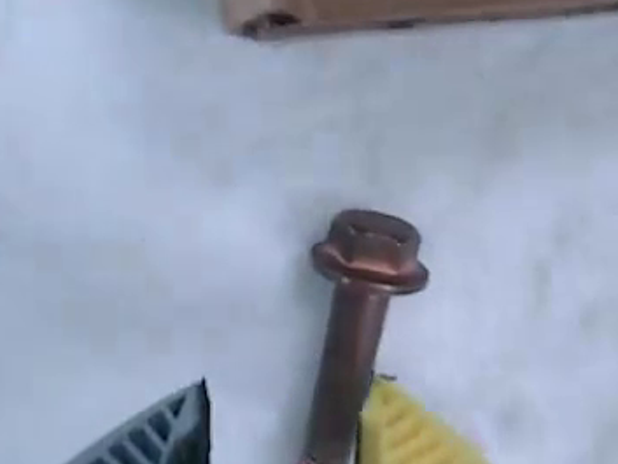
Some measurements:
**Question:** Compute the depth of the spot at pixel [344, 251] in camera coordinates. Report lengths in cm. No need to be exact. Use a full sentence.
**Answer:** In this image, the depth of the spot at pixel [344, 251] is roughly 14 centimetres.

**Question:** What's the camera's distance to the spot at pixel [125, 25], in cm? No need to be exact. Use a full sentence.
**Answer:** The z-distance from the camera to the spot at pixel [125, 25] is 14 centimetres.

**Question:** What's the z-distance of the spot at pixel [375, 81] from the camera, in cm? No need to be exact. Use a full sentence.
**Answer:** In camera coordinates, the spot at pixel [375, 81] has a depth of 15 centimetres.

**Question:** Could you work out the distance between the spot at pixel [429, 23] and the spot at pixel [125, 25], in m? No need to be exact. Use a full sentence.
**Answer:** Going straight from the spot at pixel [429, 23] to the spot at pixel [125, 25] covers 0.05 metres.

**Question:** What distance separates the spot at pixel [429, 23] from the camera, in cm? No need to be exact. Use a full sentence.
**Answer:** The distance between the lens and the spot at pixel [429, 23] is 14 centimetres.

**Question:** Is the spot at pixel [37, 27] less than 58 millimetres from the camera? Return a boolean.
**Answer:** false

